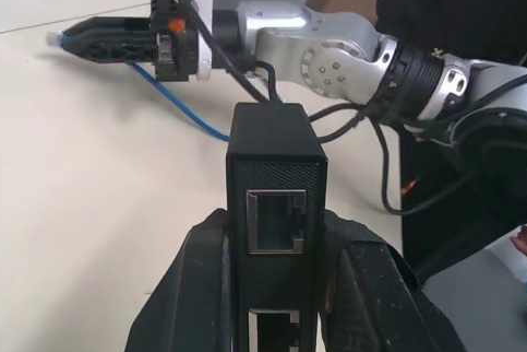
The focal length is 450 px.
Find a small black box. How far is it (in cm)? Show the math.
Pixel: (275, 160)
Edge pixels: (229, 241), (321, 241)
Span in the image = 321 - 229 = 92 px
True span: about 1.7 cm
Depth = focal length * true span / span in the image = 450 * 1.7 / 92 = 8.3 cm
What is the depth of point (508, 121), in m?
0.303
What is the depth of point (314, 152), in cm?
8.2
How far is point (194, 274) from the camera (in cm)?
7.0
